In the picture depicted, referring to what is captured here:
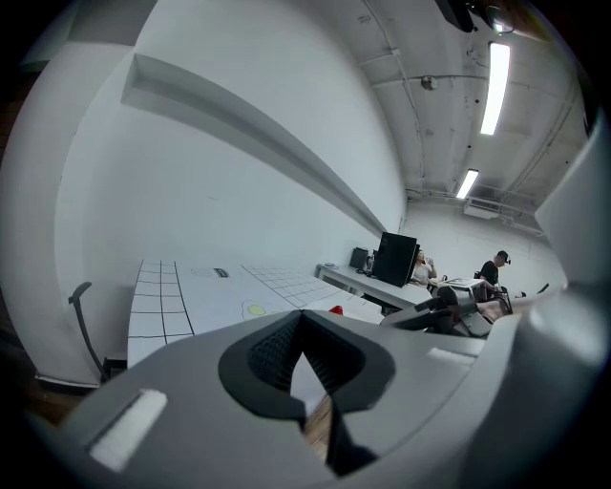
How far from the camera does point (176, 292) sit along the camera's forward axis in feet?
0.960

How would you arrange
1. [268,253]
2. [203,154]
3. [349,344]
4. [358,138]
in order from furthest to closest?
1. [358,138]
2. [268,253]
3. [203,154]
4. [349,344]

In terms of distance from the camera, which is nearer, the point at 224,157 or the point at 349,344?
the point at 349,344

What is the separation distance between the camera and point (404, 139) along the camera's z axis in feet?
6.171

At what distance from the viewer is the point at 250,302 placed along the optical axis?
1.250 feet

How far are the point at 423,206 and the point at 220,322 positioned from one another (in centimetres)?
489.4

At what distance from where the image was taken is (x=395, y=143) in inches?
80.47

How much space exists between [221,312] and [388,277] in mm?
1340

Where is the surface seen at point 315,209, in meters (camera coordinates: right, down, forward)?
(0.091, -0.263, 1.146)

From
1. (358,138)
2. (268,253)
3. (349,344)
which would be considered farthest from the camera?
(358,138)

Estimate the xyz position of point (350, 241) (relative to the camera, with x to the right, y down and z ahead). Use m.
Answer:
(0.551, -0.012, 1.660)

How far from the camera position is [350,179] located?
3.940 feet

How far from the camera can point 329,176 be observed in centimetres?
99.5

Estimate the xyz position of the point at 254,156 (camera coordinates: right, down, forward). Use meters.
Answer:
(-0.280, -0.485, 0.720)

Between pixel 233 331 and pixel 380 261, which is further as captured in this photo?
pixel 380 261

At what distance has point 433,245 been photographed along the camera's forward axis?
3.104m

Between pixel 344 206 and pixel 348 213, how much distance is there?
0.128m

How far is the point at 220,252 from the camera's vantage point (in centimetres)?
69.1

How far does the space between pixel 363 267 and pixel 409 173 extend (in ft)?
8.871

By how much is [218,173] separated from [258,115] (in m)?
0.347

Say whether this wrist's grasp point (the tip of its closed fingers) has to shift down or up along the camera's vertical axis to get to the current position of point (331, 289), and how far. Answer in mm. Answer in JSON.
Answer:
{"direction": "down", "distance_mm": 179}

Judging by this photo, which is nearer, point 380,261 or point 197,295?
point 197,295

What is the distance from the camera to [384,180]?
184.7 cm

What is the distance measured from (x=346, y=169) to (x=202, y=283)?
1.253 metres

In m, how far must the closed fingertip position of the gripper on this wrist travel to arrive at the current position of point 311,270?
1.158

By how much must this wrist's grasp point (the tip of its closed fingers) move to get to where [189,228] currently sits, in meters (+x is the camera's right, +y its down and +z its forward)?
(-0.543, -0.116, 0.459)

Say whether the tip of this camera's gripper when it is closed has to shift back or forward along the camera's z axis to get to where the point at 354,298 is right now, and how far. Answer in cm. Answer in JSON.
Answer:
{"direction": "forward", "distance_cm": 50.0}
